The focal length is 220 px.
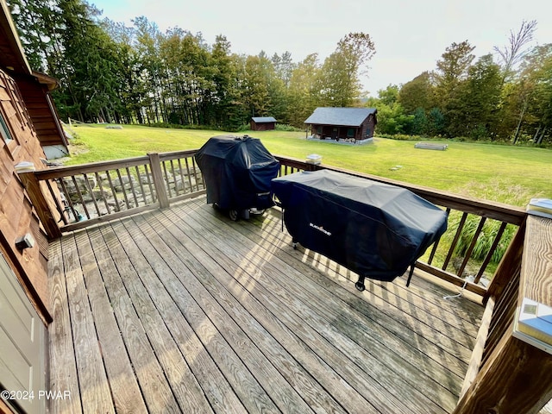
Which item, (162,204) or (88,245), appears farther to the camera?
(162,204)

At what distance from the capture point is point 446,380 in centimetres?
154

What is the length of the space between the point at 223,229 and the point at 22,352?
2.22 meters

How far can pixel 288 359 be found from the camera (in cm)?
167

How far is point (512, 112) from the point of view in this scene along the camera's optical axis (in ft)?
72.7

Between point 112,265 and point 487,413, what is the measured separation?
3.32 m

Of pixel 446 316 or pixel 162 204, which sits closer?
pixel 446 316

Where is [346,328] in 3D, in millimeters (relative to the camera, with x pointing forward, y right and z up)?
(1902, 604, -1042)

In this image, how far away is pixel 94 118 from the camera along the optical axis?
77.8 feet

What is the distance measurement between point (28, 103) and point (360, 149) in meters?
18.1

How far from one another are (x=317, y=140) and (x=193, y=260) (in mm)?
21342

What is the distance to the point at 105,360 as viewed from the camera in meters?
1.66

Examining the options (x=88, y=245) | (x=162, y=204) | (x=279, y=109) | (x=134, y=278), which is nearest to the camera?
(x=134, y=278)

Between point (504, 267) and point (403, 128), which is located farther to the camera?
point (403, 128)

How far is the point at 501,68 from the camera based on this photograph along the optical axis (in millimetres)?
22469

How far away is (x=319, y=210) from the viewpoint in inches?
86.3

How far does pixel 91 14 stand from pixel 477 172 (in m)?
32.8

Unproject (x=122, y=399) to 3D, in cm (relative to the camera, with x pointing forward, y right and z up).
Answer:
(144, -100, -125)

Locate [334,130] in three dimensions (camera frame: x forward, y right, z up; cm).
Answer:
(2162, 569, 746)

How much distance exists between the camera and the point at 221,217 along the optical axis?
373 cm

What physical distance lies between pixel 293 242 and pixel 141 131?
57.2 feet

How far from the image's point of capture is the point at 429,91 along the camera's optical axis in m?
27.5

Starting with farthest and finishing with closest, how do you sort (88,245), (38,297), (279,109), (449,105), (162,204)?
(279,109), (449,105), (162,204), (88,245), (38,297)
